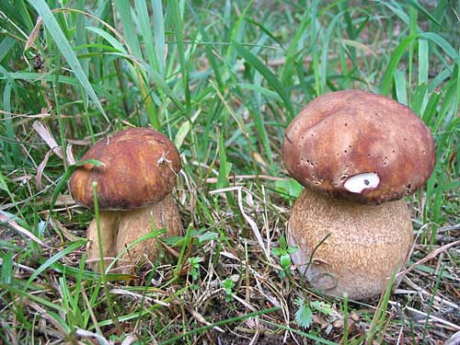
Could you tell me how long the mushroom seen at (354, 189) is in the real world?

~10.8 cm

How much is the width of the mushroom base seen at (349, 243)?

~6.7 cm

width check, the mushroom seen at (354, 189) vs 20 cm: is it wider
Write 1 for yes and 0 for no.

0

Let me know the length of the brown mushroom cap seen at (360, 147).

~7.7 cm

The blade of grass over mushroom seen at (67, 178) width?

~0.3 cm

